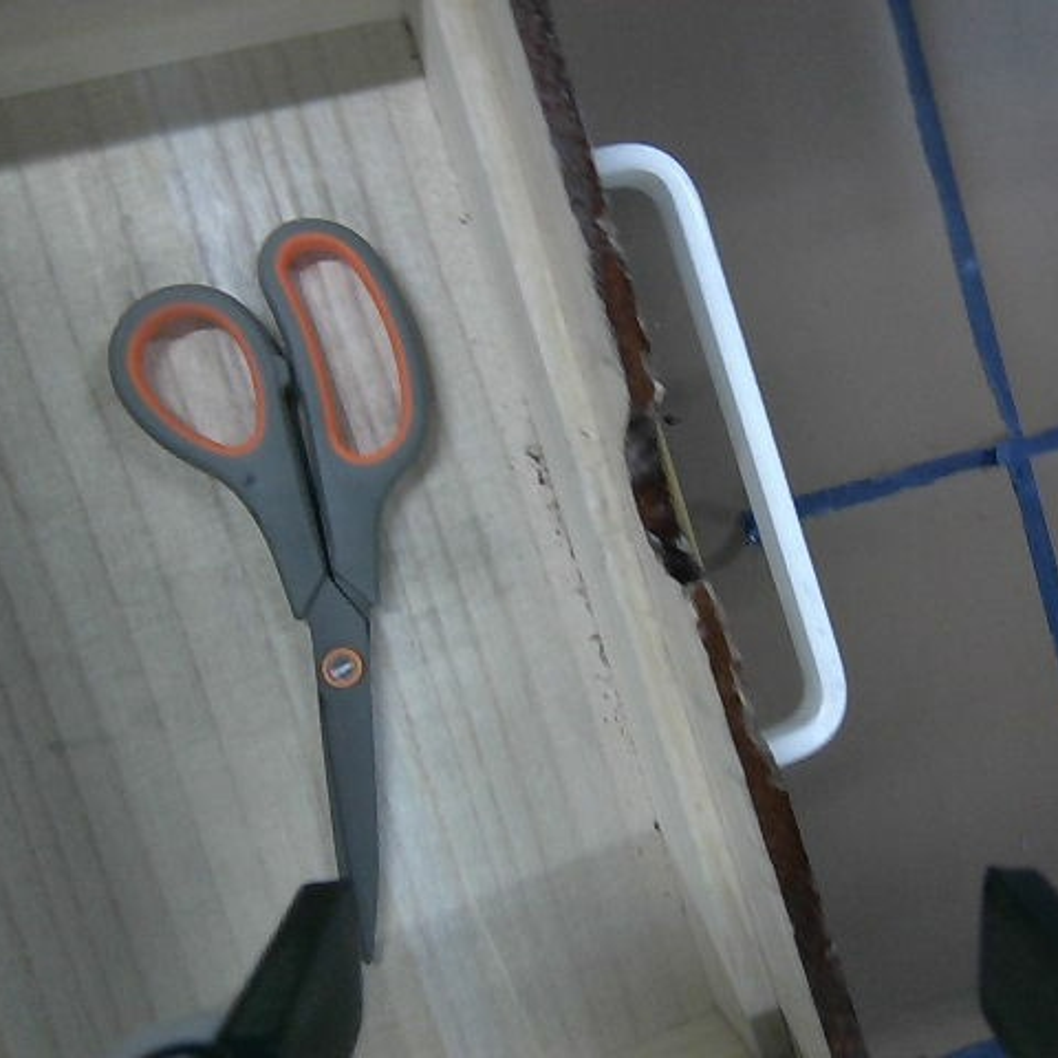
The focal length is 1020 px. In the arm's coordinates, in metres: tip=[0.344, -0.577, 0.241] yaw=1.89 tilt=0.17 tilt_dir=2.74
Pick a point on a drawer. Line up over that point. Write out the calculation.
Drawer: at (104, 799)
Where the gripper would land: (580, 751)
Error right in the picture ≈ -0.126 m
Error up in the picture ≈ -0.007 m
Picture right, in the arm's axes = (cos(yaw), sin(yaw)) = (cos(1.89), sin(1.89)) = (-0.314, 0.949)
Picture up, in the arm's axes = (-sin(yaw), cos(yaw)) = (-0.949, -0.314)
Move = error right × picture right + error up × picture up = -0.126 × (-0.314, 0.949) + (-0.007) × (-0.949, -0.314) = (0.046, -0.117) m
Goal = tip + move = (0.344, -0.577) + (0.046, -0.117) = (0.390, -0.694) m
Length of the move = √(0.046² + (-0.117)²) = 0.126 m
Lined up already (within 0.02 m)? 0.126 ≥ 0.02, so no
